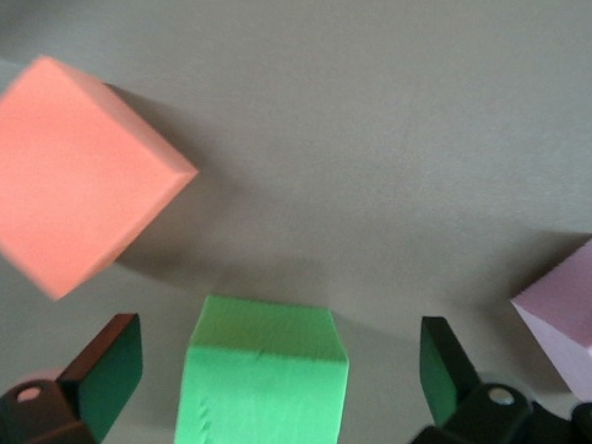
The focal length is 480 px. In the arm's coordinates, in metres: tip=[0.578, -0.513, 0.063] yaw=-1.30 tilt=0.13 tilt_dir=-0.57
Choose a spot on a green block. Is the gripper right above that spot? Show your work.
Green block: at (264, 379)
Where the gripper would land: (276, 291)
Gap right in the picture ≈ -0.006 m
Gap up in the picture ≈ -0.016 m
Picture right, in the arm's axes = (cos(yaw), sin(yaw)) = (cos(-1.30), sin(-1.30)) = (0.267, -0.964)
Picture up, in the arm's axes = (-sin(yaw), cos(yaw)) = (0.964, 0.267)
Move = gap right * picture right + gap up * picture up = -0.006 * (0.267, -0.964) + (-0.016) * (0.964, 0.267) = (-0.017, 0.002) m
Goal = tip + move = (0.578, -0.513) + (-0.017, 0.002) = (0.561, -0.511) m
Length of the move = sqrt((-0.017)^2 + 0.002^2) = 0.017 m
Lined up (within 0.02 m)? 0.017 < 0.02, so yes
